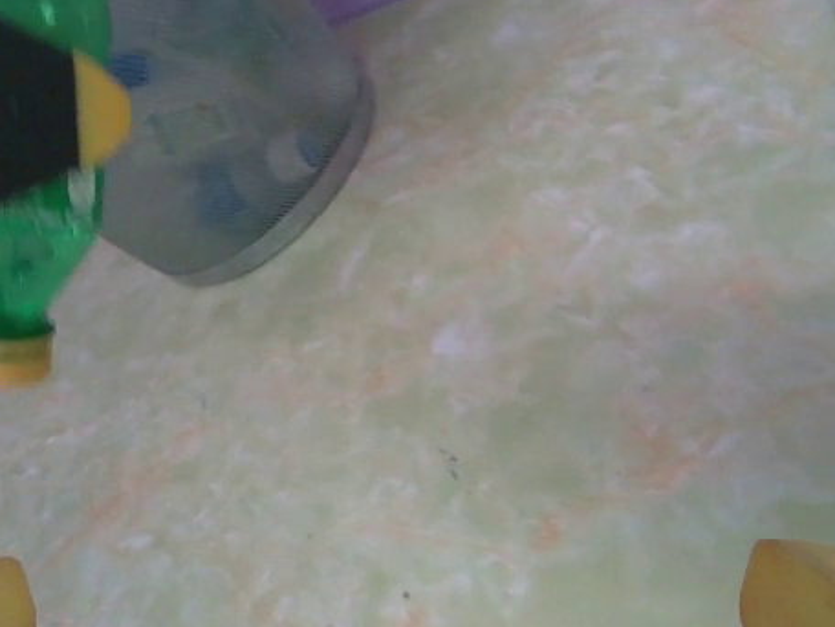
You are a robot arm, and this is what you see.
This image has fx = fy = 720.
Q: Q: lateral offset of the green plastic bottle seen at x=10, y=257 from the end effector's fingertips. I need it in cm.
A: left: 13.0 centimeters
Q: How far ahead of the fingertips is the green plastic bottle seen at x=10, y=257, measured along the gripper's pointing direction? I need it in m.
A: 0.167 meters
